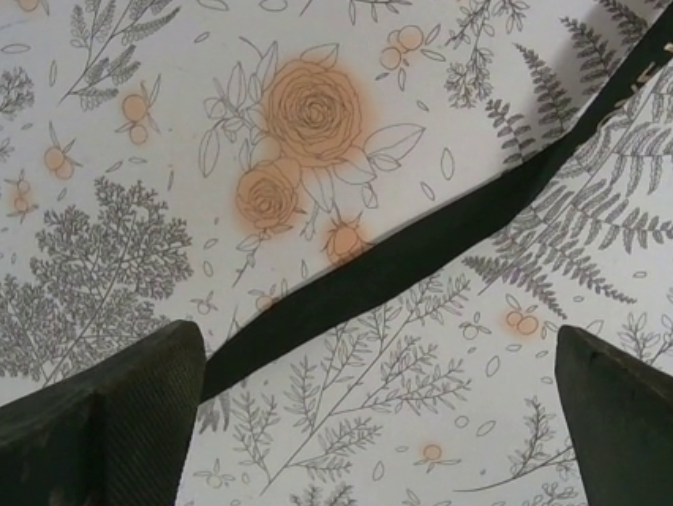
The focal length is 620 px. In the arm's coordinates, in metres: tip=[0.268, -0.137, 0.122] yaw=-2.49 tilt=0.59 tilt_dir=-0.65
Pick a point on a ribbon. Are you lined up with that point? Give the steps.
Ribbon: pixel (425, 234)
Going straight down, the gripper lands at: (427, 223)
Gap right in the picture ≈ 0.000 m
Gap up in the picture ≈ -0.005 m
Picture right, in the arm's axes = (cos(yaw), sin(yaw)) = (cos(-2.49), sin(-2.49)) = (-0.795, -0.606)
Picture up, in the arm's axes = (-sin(yaw), cos(yaw)) = (0.606, -0.795)
Move = gap right · picture right + gap up · picture up = 0.000 · (-0.795, -0.606) + (-0.005) · (0.606, -0.795) = (-0.003, 0.004) m
Goal = tip + move = (0.268, -0.137) + (-0.003, 0.004) = (0.265, -0.133) m
Length of the move = √((-0.003)² + 0.004²) = 0.005 m
Lined up (within 0.02 m)? 0.005 < 0.02, so yes
